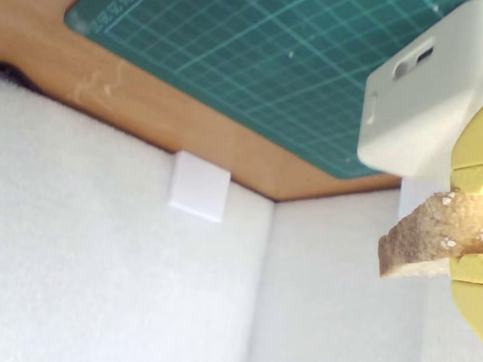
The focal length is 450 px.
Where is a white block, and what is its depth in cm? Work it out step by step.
Position in the image: (200, 179)
Opposite edges: (193, 214), (204, 160)
Apparent size = sqrt((204 - 193)^2 + (214 - 160)^2) = 55 px
Real size: about 6.6 cm
Depth = focal length * real size / apparent size = 450 * 6.6 / 55 = 54.0 cm
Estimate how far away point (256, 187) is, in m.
0.59
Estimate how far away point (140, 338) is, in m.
0.48
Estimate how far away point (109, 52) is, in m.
0.35
